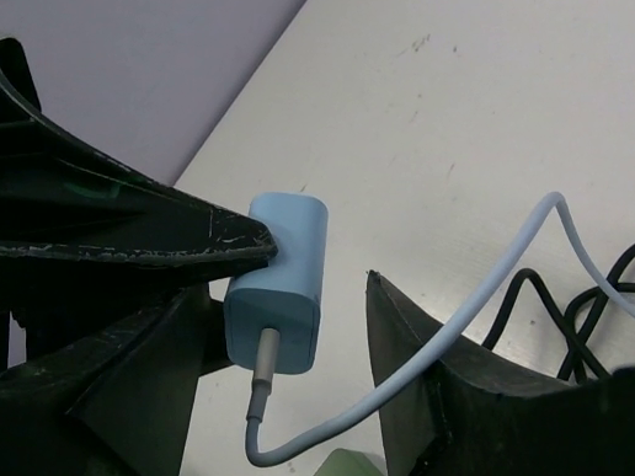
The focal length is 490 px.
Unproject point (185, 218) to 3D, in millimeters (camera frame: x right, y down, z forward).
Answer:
(-37, -6, 135)

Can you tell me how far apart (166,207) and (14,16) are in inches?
19.62

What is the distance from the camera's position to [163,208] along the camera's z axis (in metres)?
0.14

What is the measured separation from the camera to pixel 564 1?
479mm

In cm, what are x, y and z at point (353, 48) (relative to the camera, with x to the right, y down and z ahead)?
(4.6, -24.2, 61.3)

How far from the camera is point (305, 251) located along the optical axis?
0.14m

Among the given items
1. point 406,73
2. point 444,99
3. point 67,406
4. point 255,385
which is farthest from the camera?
point 406,73

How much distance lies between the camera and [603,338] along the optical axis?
33.3cm

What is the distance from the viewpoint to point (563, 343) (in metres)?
0.34

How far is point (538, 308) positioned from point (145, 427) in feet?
1.10

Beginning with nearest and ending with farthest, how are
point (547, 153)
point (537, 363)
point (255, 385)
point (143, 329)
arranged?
point (143, 329)
point (255, 385)
point (537, 363)
point (547, 153)

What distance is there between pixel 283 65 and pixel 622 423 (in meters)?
0.69

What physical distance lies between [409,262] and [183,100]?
40.4 cm

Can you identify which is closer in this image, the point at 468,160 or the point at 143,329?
the point at 143,329

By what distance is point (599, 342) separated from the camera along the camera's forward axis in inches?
13.13

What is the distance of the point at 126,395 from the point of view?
81 millimetres

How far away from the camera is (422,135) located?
1.614 feet

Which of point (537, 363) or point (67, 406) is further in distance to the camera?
point (537, 363)

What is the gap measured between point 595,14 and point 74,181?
1.632 ft

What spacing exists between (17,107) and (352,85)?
0.48m

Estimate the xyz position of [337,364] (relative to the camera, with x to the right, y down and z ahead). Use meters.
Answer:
(0.017, 0.110, 0.424)

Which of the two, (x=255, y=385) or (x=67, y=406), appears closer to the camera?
(x=67, y=406)

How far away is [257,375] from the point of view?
0.13 meters
